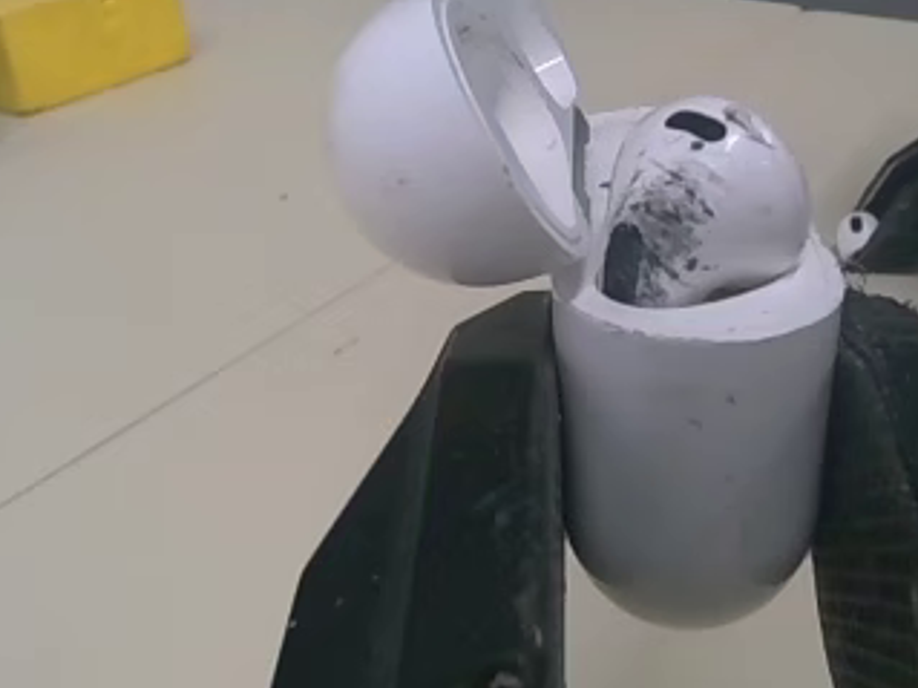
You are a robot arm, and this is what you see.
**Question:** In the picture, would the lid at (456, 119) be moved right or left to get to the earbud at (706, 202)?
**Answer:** Right

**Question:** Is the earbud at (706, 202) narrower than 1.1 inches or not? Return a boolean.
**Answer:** True

